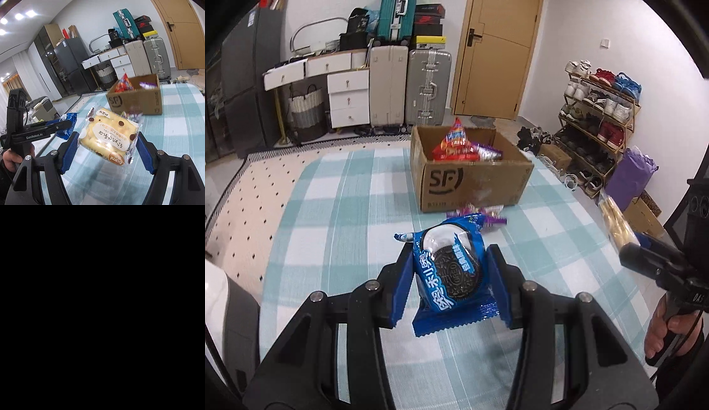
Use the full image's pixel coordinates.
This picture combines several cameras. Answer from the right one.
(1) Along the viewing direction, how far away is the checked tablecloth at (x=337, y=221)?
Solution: 36.5 cm
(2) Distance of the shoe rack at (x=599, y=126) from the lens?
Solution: 143.6 cm
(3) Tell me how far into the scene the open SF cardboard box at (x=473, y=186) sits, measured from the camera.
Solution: 40.0 cm
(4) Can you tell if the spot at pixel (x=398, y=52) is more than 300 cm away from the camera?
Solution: no
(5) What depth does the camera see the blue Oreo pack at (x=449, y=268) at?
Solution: 11.0 cm
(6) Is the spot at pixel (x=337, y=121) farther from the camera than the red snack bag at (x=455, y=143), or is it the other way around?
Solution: the spot at pixel (x=337, y=121)
